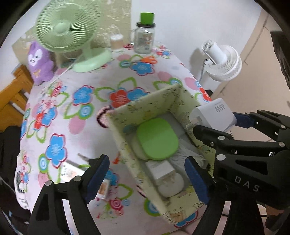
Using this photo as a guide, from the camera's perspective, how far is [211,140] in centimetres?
9.6

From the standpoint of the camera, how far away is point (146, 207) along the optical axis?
19.2cm

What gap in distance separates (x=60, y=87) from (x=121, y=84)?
0.249 meters

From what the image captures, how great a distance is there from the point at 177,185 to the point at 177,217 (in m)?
0.085

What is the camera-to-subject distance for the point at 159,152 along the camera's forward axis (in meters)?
0.202

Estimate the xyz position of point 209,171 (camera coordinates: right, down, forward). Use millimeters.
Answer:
(137, 97, 199)

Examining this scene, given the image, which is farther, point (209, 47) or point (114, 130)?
point (209, 47)

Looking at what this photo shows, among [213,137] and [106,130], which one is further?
[106,130]

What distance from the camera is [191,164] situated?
0.319 ft

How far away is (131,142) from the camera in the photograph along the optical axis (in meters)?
0.231

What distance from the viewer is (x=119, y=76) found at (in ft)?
1.086

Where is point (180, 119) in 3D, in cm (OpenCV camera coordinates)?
(7.7, -1.5, 23.9)

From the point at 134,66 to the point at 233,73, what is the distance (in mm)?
571

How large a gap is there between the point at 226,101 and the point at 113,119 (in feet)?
4.527

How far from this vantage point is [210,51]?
44.3 centimetres

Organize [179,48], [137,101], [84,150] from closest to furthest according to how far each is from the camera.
[137,101], [84,150], [179,48]

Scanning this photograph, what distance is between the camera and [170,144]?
209 mm
